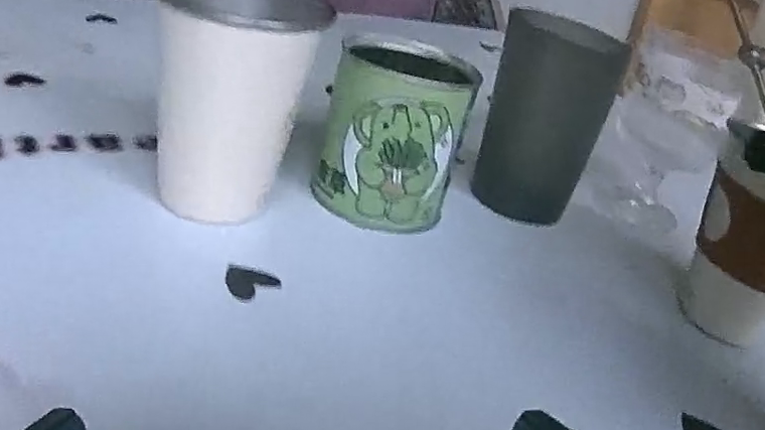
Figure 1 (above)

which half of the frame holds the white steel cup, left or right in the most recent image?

Left.

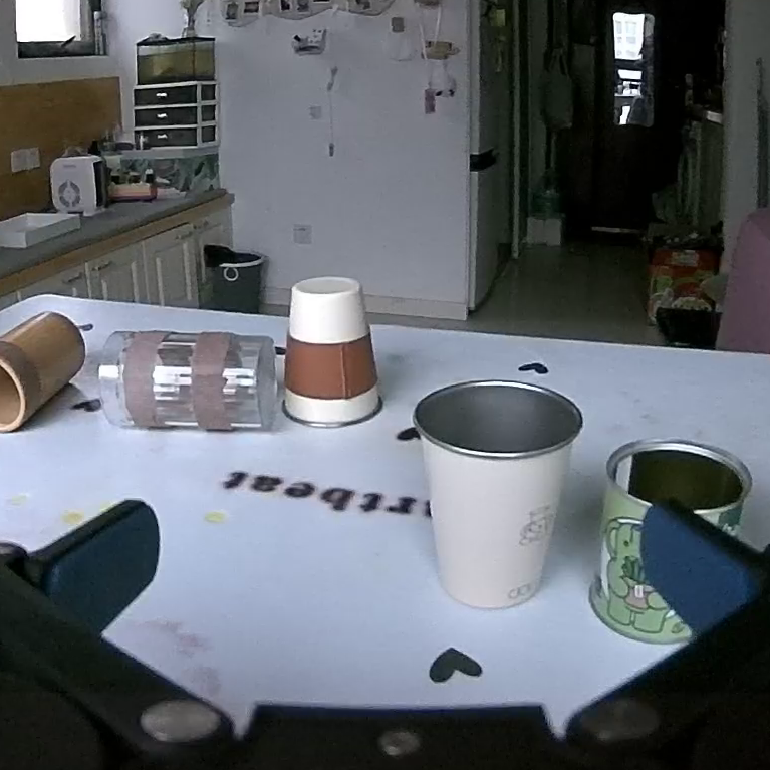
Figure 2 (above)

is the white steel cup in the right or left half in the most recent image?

Right.

